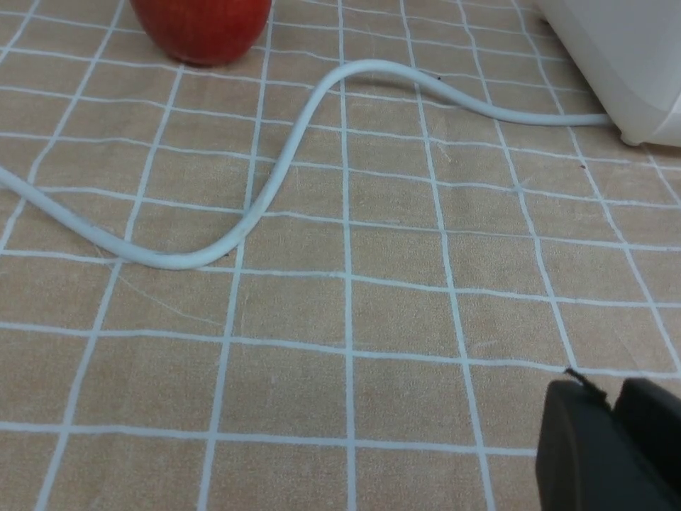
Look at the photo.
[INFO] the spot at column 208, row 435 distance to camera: 8 in
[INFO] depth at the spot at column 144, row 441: 8 in
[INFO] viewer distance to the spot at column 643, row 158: 16 in
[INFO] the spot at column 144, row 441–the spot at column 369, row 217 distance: 6 in
